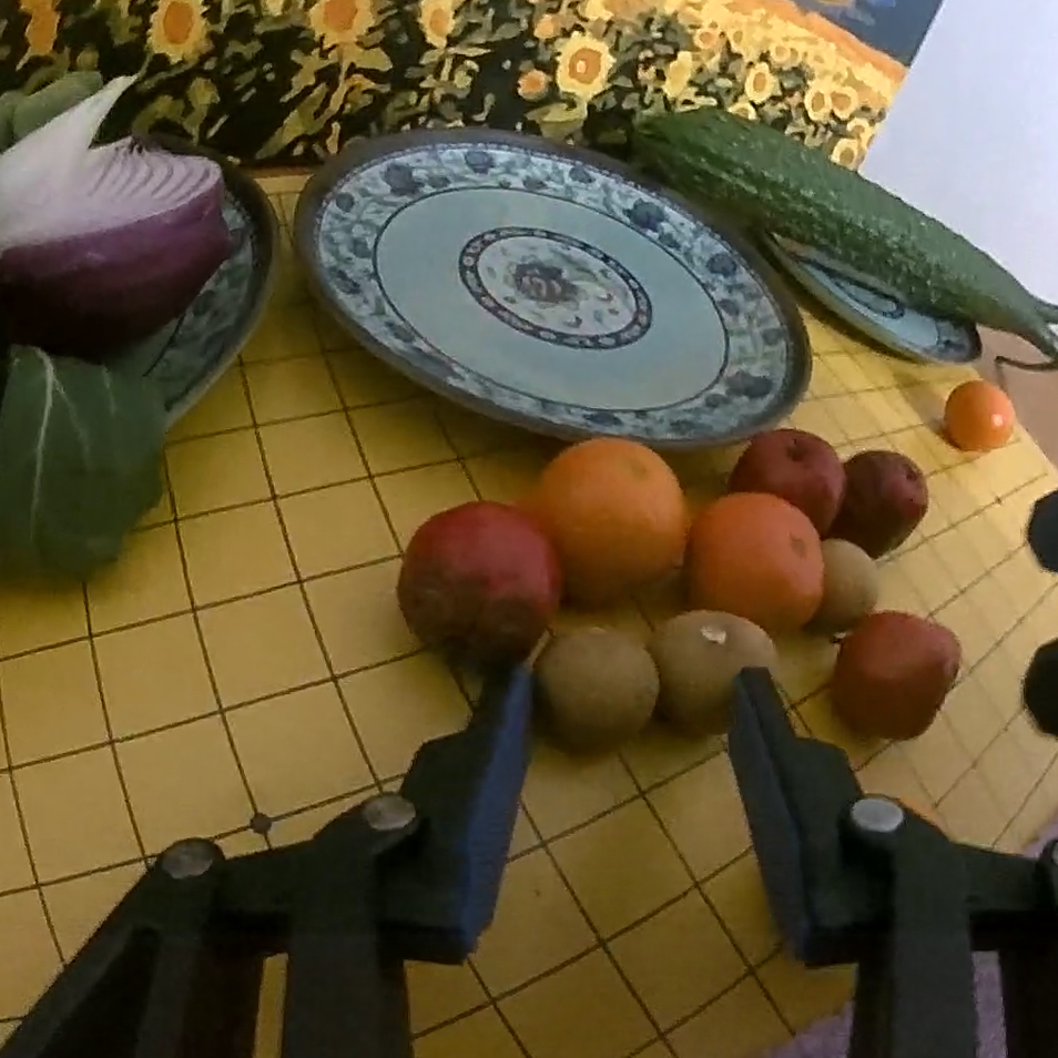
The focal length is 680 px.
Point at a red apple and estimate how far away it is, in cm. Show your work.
Pixel: (481, 580)
Opposite edges: (410, 540), (550, 621)
Span in pixels = √((550 - 410)² + (621 - 540)²) = 162 px
Actual span ≈ 3.0 cm
Distance = focal length · actual span / span in pixels = 680 · 3.0 / 162 = 12.6 cm
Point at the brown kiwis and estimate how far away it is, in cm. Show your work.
Pixel: (598, 685)
Opposite edges: (595, 626), (602, 745)
Span in pixels = √((602 - 595)² + (745 - 626)²) = 119 px
Actual span ≈ 2.3 cm
Distance = focal length · actual span / span in pixels = 680 · 2.3 / 119 = 13.1 cm
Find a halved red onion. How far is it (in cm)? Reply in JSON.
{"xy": [110, 242], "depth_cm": 9.4}
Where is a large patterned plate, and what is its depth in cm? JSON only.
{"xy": [553, 286], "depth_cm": 21.6}
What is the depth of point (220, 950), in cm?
5.3
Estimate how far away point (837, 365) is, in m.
0.269
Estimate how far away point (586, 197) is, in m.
0.260
